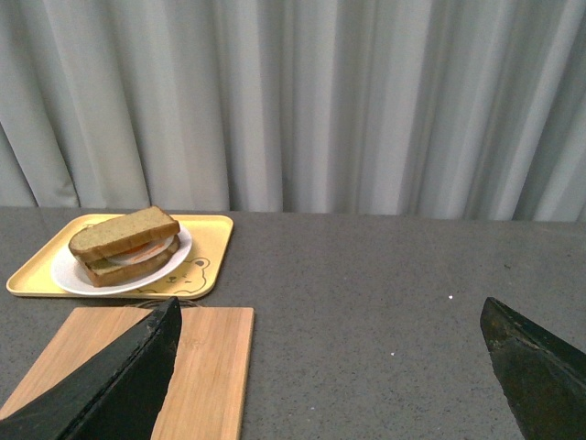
1. Taking the surface at column 571, row 313 as the closer one, how much farther is the surface at column 465, row 214? Answer in millimeters.
257 mm
2. Let me know the depth of the surface at column 235, row 350. Answer in millimeters.
419 mm
3. The surface at column 171, row 83 is how far from the camera? Answer in millimeters.
611 mm
4. Determine whether the surface at column 125, row 339 or the surface at column 309, row 104 is closer to the camera.
The surface at column 125, row 339
5. Work out how far the surface at column 288, row 32 is from the camera's viewpoint. Answer in millimeters.
617 mm
6. I want to know how far the surface at column 235, row 350 is from the surface at column 288, row 32. Answer in millimeters.
515 mm
